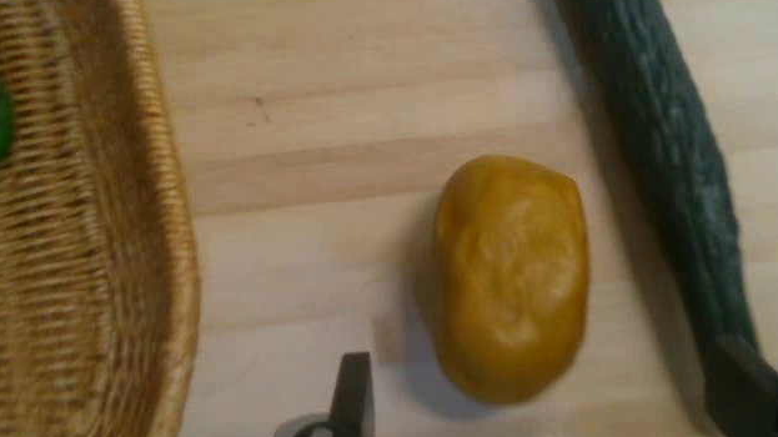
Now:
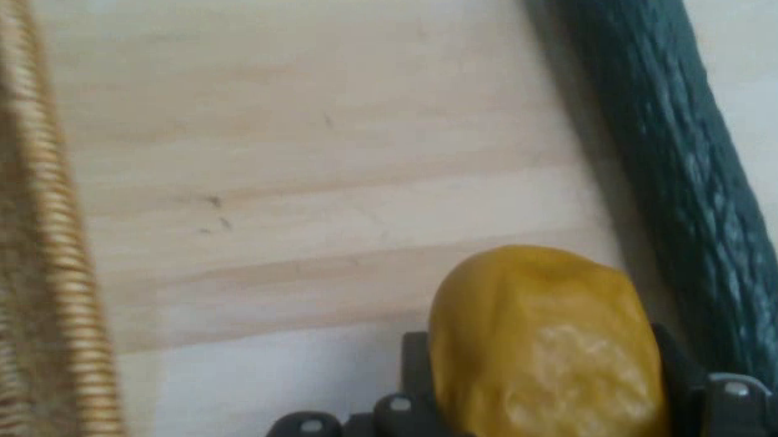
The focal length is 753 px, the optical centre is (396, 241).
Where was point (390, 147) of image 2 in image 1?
[399, 58]
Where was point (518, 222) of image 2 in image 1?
[506, 118]
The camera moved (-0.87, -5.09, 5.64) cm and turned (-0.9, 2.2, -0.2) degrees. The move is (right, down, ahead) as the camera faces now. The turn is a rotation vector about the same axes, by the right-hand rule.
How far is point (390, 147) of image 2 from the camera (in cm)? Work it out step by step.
Same point in image 1: (399, 58)
Lens distortion: small
Corrected for the turn = (399, 58) rotated by (0.9, -2.2, 0.2) degrees = (371, 45)
Parallax in y = 45 - 147 = -102 px
Pixels from centre = 45 - 241 = -196 px
Depth = (focal length * move down - pixels from centre * move ahead) / parallax = (753 * (-5.09) - (-196) * 5.64) / (-102) = (-3832.77 - (-1105.44)) / (-102) = -2727.33 / (-102) = 26.7 cm
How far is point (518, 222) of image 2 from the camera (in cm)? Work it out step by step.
Same point in image 1: (506, 118)
Lens distortion: small
Corrected for the turn = (506, 118) rotated by (0.9, -2.2, 0.2) degrees = (477, 107)
Parallax in y = 107 - 222 = -115 px
Pixels from centre = 107 - 241 = -134 px
Depth = (focal length * move down - pixels from centre * move ahead) / parallax = (753 * (-5.09) - (-134) * 5.64) / (-115) = (-3832.77 - (-755.76)) / (-115) = -3077.01 / (-115) = 26.8 cm
